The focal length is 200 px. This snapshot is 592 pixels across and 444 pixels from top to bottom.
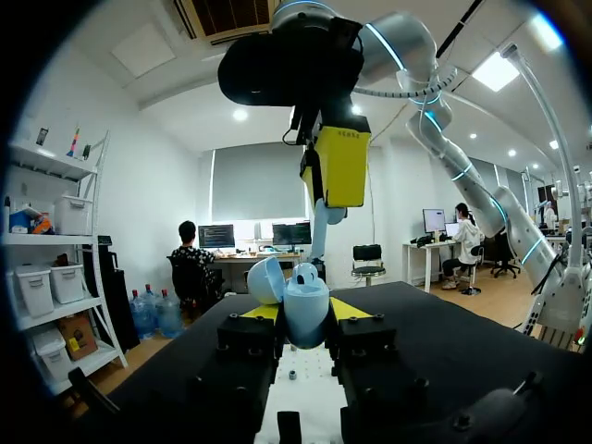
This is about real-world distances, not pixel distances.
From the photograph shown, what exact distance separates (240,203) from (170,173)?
46.84 inches

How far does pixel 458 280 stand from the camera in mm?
2047

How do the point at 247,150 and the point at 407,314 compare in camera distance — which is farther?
the point at 247,150

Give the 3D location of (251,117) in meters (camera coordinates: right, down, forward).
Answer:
(-0.688, -1.379, 2.132)

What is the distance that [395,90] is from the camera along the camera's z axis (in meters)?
1.552

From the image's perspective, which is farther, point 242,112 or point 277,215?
point 277,215

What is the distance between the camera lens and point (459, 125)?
6.362 feet

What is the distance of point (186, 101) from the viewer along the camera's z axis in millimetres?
1516

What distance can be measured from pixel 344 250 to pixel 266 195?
1.417 m

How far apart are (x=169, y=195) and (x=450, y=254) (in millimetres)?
4316

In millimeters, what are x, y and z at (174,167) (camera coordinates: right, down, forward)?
(-1844, -815, 2208)

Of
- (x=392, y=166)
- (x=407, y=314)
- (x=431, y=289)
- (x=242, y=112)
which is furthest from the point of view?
(x=392, y=166)

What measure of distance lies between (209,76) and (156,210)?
163.4 cm

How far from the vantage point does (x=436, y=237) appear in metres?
2.121

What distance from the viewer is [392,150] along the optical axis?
269.1cm

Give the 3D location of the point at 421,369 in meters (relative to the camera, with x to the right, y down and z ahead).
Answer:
(0.171, 0.212, 0.189)

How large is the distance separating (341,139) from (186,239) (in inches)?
85.09

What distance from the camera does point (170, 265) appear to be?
2047 mm

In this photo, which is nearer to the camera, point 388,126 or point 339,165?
point 339,165

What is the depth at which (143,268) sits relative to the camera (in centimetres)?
153.8

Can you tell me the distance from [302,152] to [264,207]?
3.530ft

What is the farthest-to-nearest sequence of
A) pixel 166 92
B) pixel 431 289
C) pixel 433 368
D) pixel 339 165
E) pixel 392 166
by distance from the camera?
pixel 392 166 > pixel 431 289 > pixel 166 92 > pixel 433 368 > pixel 339 165

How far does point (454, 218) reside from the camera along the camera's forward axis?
8.639 feet
